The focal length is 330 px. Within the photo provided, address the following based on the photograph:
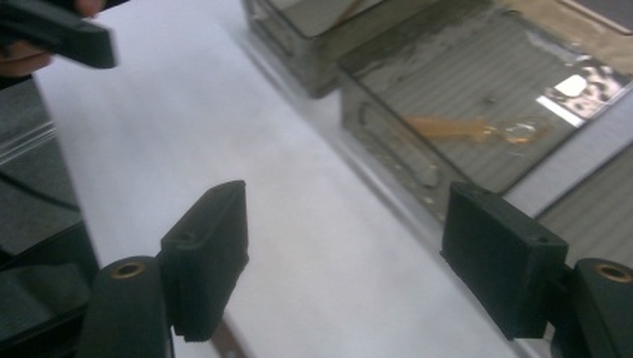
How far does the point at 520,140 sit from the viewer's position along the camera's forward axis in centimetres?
29.1

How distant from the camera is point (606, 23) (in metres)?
0.310

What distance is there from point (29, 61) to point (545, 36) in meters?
0.471

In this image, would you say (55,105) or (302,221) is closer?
(302,221)

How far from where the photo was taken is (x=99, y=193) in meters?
0.299

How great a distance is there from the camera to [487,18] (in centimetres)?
36.7

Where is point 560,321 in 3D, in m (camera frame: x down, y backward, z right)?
(0.029, -0.065, 0.050)

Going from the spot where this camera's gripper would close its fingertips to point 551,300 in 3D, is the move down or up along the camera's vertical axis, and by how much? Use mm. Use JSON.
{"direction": "down", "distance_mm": 19}

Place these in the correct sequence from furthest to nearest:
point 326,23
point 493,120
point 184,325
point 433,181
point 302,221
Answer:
point 326,23 > point 493,120 > point 302,221 > point 433,181 > point 184,325

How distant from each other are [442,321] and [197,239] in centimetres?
21.8

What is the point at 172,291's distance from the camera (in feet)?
0.220

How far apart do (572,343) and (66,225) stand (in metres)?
1.240

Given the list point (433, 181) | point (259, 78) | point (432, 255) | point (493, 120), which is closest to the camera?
point (433, 181)

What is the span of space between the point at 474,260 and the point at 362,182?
203 millimetres

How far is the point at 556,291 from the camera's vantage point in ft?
0.218

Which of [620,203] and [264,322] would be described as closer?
[264,322]

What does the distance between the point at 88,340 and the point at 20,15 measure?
17.5 cm

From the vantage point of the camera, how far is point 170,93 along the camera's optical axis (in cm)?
35.1

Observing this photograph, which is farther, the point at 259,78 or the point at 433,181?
the point at 259,78

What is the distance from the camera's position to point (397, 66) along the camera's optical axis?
31.6 cm

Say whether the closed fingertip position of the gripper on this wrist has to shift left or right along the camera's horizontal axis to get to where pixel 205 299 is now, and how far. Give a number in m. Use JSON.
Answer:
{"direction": "left", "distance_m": 0.032}

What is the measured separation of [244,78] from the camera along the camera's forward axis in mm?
354

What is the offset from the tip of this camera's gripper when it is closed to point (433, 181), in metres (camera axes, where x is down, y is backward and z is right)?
(-0.005, -0.118, 0.075)

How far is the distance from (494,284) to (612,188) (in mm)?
280

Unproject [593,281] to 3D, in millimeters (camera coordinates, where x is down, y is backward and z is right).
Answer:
(19, -60, 52)

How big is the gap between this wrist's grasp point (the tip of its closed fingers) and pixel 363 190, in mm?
174

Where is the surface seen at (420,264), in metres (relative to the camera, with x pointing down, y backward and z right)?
(0.066, -0.250, 0.080)
